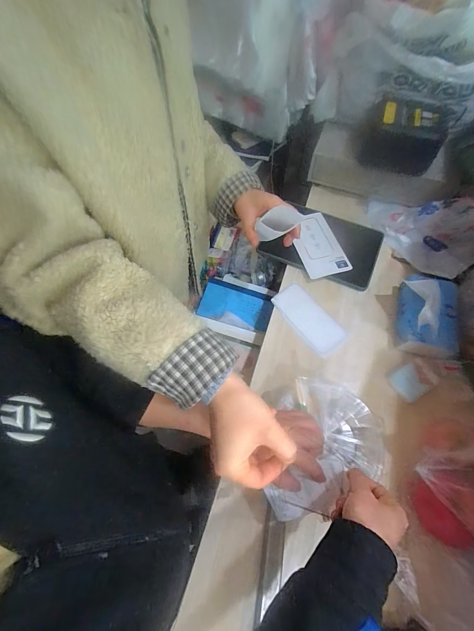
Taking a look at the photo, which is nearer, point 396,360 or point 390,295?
point 396,360

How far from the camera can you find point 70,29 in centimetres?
30.0

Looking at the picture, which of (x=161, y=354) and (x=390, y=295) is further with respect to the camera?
(x=390, y=295)

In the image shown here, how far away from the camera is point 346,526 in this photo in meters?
0.316

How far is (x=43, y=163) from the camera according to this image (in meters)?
0.290

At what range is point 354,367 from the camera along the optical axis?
1.882 ft

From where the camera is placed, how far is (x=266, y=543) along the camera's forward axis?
1.461 feet

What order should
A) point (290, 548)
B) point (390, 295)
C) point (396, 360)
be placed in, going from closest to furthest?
1. point (290, 548)
2. point (396, 360)
3. point (390, 295)

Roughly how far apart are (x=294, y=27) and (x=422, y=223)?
1.834 ft

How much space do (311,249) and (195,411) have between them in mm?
461

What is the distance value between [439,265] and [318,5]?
0.675m

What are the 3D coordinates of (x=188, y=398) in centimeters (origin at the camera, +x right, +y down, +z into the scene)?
(-5.1, 8.8, 31.3)

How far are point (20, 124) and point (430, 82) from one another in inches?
28.09

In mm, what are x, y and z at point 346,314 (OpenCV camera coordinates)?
(228, -1, 618)

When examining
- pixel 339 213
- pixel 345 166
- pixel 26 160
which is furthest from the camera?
pixel 339 213

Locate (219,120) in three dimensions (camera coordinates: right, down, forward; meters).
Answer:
(-0.056, -0.616, 0.938)

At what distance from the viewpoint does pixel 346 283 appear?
0.645 m

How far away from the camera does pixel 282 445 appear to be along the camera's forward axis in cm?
29.8

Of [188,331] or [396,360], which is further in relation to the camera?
[396,360]

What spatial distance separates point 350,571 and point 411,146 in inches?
28.98

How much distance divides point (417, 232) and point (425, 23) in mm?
357

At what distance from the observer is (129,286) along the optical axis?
1.113 ft

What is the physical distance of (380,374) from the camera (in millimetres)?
562
